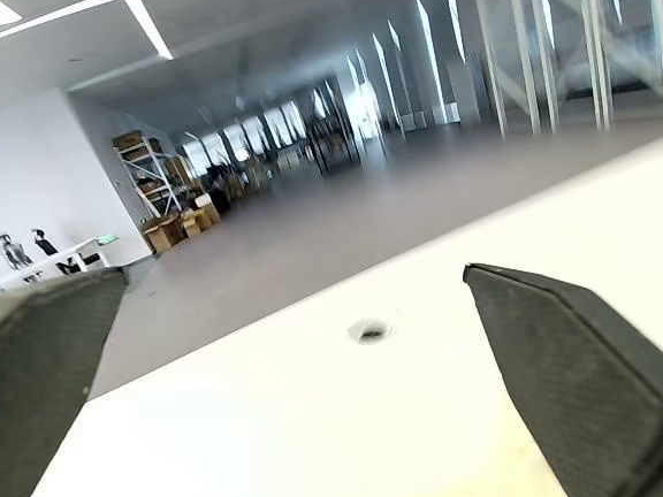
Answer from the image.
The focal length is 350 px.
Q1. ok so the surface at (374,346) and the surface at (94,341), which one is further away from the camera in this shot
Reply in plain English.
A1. the surface at (374,346)

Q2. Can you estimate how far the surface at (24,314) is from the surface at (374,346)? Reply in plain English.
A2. It comes to 36.1 centimeters.

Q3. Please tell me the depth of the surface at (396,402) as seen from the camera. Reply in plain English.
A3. About 31.1 centimeters.

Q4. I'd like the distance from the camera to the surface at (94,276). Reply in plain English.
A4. Its depth is about 8.1 centimeters.

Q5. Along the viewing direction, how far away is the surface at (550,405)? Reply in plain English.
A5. Approximately 6.5 centimeters.

